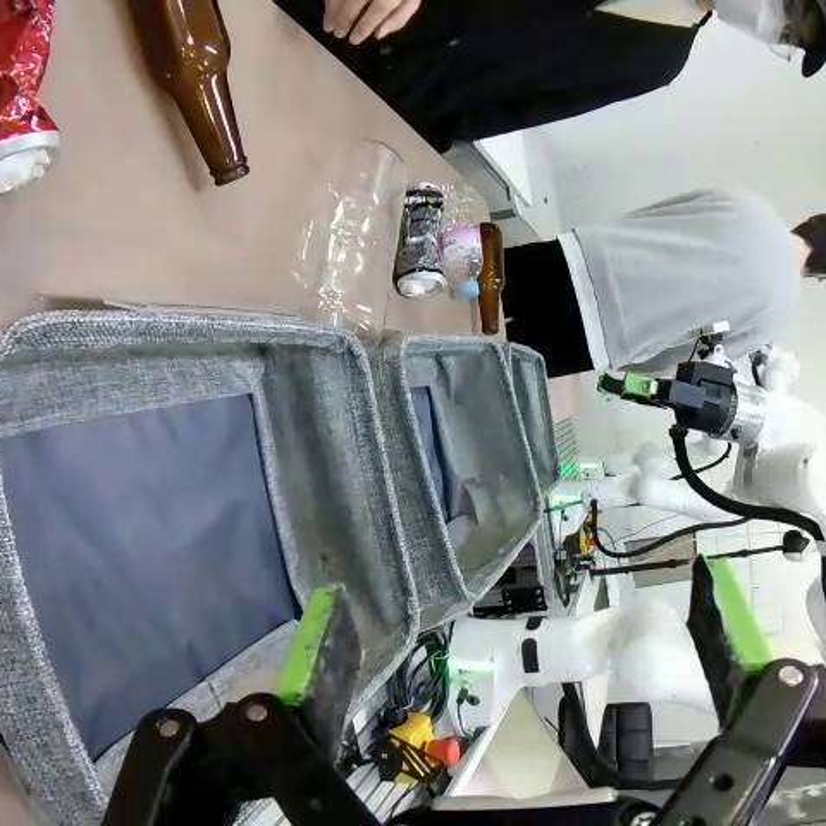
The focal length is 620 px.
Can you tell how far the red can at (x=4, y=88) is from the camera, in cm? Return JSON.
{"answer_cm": 17.4}
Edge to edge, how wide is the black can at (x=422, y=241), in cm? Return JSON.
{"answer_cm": 4.9}
